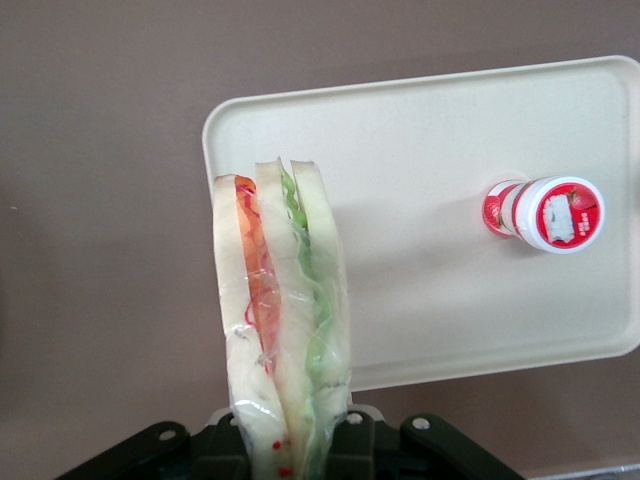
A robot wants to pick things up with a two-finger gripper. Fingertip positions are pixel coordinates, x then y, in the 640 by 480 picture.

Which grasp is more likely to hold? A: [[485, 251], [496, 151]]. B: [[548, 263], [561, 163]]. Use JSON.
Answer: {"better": "B", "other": "slips"}

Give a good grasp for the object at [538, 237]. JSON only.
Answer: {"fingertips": [[532, 261], [549, 164]]}

